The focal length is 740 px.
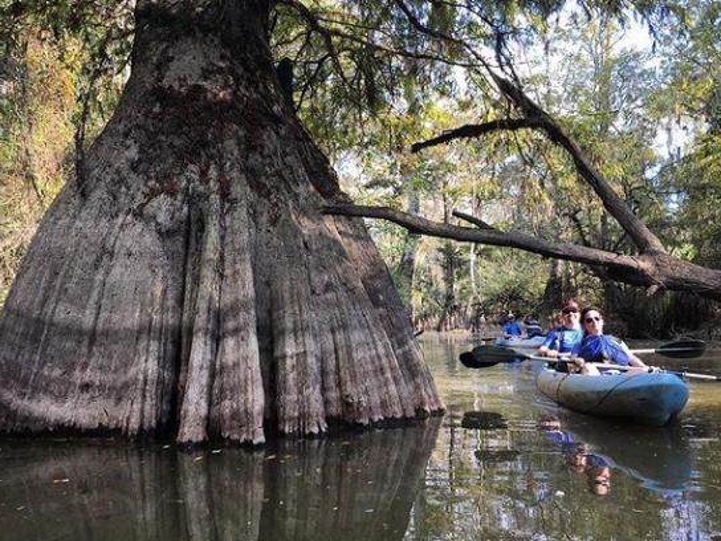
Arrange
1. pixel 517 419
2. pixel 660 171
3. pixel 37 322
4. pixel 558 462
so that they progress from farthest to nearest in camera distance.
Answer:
pixel 660 171
pixel 517 419
pixel 37 322
pixel 558 462

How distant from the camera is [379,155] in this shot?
1545 centimetres

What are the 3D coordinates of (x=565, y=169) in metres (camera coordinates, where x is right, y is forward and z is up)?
(2.95, 10.62, 1.46)

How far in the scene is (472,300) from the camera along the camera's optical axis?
1285 inches

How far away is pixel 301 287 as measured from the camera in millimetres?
6952

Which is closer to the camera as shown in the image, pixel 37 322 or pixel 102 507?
pixel 102 507

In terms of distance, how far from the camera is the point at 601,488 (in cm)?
486

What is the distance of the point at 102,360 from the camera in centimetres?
648

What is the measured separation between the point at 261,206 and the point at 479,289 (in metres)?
25.7

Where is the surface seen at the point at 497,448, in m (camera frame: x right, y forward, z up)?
(1.17, 6.28, -1.52)

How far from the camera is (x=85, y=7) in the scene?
987cm

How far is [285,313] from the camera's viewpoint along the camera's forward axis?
6797 millimetres

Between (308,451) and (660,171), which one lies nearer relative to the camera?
(308,451)

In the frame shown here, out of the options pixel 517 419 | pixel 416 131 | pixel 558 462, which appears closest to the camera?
pixel 558 462

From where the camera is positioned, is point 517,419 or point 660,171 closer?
point 517,419

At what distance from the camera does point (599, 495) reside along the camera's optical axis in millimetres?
4672

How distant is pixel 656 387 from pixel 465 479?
9.60ft

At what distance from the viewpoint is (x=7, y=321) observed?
6.94 metres

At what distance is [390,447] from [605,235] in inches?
826

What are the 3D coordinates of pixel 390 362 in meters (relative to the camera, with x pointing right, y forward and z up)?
(0.29, 7.23, -0.90)

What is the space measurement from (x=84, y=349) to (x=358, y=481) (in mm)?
2892

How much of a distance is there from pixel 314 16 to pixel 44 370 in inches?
222

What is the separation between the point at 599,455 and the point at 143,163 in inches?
198
